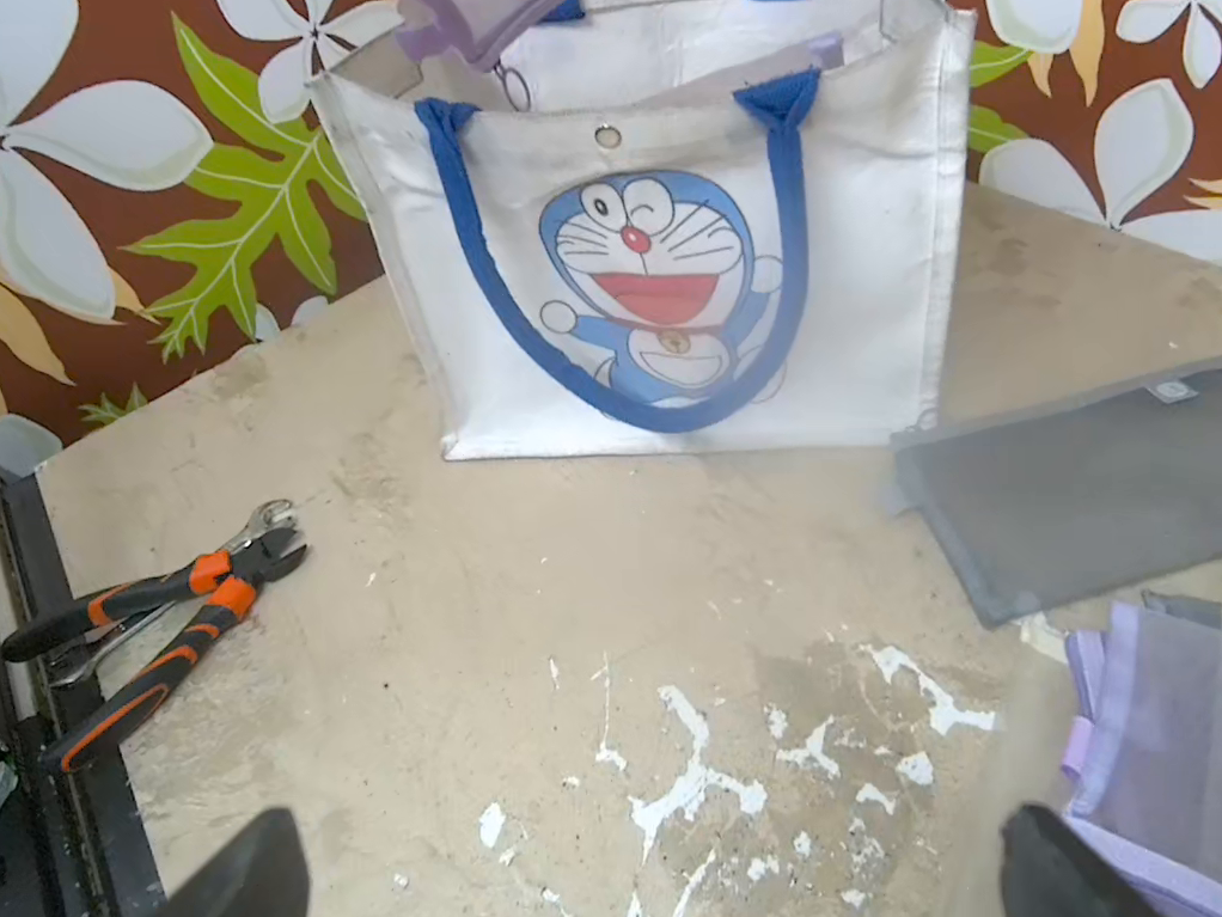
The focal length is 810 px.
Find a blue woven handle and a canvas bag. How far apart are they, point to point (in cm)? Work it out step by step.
Blue woven handle: pixel (784, 96), depth ≈ 33.2 cm
Canvas bag: pixel (665, 211), depth ≈ 39.4 cm
Gap in the image plane ≈ 5.7 cm
Depth gap = 39.4 - 33.2 = 6.2 cm
Straight-line distance = √(gap in the image plane² + depth gap²) = √(5.7² + 6.2²) = 8.4 cm
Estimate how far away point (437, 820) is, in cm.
37.0
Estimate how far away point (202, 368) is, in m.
0.702
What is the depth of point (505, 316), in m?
0.408
